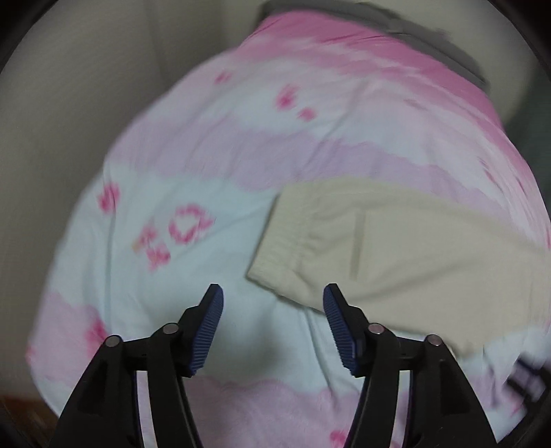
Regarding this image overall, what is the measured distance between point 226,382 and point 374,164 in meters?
0.384

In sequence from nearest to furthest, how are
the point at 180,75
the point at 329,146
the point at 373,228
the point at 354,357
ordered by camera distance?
the point at 354,357, the point at 373,228, the point at 329,146, the point at 180,75

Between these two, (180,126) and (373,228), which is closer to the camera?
(373,228)

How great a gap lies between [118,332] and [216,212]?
0.709 ft

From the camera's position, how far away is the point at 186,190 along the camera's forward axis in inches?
11.75

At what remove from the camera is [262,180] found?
0.308 m

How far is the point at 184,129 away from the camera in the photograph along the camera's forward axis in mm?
341

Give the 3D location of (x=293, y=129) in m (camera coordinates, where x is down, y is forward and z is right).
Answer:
(-0.184, 0.340, 0.036)

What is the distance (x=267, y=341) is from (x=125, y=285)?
0.197m

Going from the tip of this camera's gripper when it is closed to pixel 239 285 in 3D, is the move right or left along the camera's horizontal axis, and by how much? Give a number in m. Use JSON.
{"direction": "left", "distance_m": 0.038}

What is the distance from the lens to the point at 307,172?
12.33 inches

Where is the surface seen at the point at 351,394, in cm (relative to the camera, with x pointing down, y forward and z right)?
(19.3, 18.9, 9.4)

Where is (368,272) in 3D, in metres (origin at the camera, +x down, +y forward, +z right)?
(0.046, 0.240, 0.118)

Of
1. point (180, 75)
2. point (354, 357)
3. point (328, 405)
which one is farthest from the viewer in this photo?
point (180, 75)

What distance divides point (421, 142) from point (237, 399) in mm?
536

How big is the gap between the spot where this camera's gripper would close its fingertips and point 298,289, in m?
0.110

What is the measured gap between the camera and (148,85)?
0.823 m

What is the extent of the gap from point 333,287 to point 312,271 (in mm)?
138

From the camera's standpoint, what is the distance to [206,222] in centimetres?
27.4

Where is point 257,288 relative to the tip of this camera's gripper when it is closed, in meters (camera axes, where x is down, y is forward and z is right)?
(0.027, 0.105, -0.017)

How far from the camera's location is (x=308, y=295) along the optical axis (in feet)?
0.753

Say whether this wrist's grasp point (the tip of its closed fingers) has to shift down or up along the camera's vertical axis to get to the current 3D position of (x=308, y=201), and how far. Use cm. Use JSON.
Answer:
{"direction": "up", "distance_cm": 7.9}

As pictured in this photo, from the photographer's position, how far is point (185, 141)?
1.086 feet

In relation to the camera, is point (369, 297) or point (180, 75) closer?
point (369, 297)

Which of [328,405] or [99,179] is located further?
[99,179]

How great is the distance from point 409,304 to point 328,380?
0.136 m

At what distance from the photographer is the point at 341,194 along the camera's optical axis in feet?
0.947
